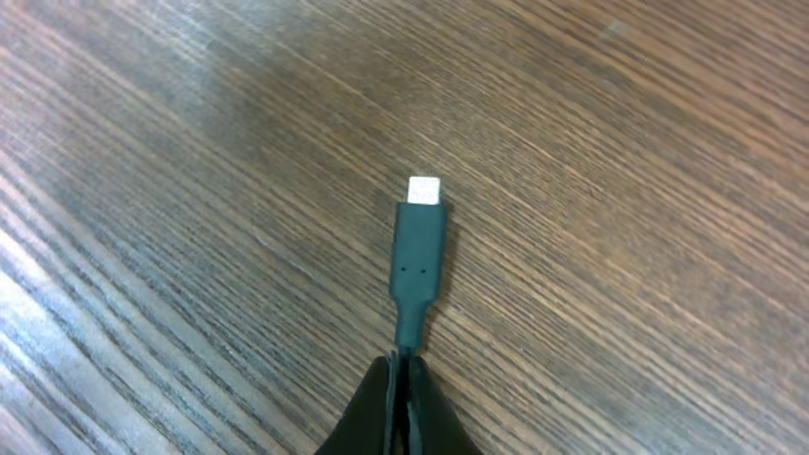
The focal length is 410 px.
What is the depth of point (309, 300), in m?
0.105
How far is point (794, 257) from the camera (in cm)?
10.2
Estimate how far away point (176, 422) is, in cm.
10.1
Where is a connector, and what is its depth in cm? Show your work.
Location: (420, 231)
Opposite edges: (409, 352), (425, 177)
Size in pixels = sqrt((425 - 409)**2 + (352 - 177)**2) = 176 px
Physical size ~ 4.4 cm
Depth = focal length * physical size / size in pixels = 410 * 4.4 / 176 = 10.3 cm
